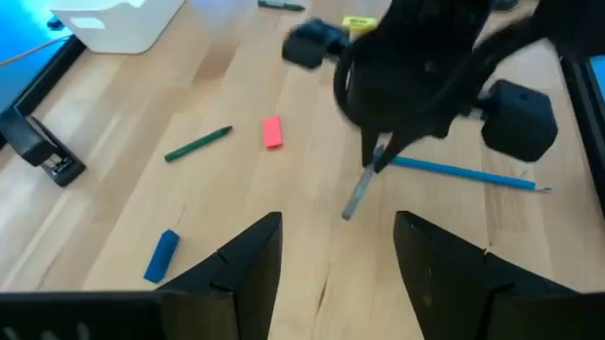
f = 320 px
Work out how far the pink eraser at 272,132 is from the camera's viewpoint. 15.1 in
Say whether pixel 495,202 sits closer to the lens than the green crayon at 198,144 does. yes
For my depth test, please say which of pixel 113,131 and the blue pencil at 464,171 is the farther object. pixel 113,131
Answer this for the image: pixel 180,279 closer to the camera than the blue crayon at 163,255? yes
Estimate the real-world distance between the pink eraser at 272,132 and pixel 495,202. 9.6 in
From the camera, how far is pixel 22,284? 13.0 in
